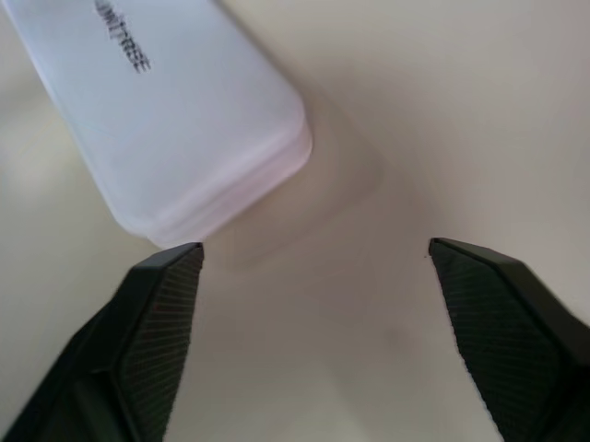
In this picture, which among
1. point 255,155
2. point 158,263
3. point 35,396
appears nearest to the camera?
point 35,396

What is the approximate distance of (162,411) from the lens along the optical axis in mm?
69

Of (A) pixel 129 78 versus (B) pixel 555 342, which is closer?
(B) pixel 555 342

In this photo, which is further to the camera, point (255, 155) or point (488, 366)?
point (255, 155)

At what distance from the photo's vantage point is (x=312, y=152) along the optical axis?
5.82 inches

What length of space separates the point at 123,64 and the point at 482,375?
151 mm

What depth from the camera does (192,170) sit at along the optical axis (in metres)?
0.118

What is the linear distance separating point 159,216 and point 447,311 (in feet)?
0.290

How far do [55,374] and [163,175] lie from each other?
0.244 feet

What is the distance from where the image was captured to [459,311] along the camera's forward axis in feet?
0.280

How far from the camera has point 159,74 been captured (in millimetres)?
133

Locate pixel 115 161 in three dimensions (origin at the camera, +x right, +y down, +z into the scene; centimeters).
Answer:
(-5.9, -2.0, 12.3)

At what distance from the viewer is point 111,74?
136 millimetres

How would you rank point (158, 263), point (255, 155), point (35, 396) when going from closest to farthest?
1. point (35, 396)
2. point (158, 263)
3. point (255, 155)

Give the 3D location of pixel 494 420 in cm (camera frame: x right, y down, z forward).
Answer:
(4.1, 4.0, 7.2)

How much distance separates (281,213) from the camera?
0.142m

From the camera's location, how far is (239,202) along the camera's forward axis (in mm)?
133

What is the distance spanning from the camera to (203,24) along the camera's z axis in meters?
0.139

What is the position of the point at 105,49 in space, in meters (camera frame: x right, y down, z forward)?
(-0.072, -0.067, 0.141)

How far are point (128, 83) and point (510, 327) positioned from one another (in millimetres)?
140

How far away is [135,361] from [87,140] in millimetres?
98

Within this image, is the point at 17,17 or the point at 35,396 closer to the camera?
the point at 35,396

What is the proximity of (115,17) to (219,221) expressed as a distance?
9.5 cm
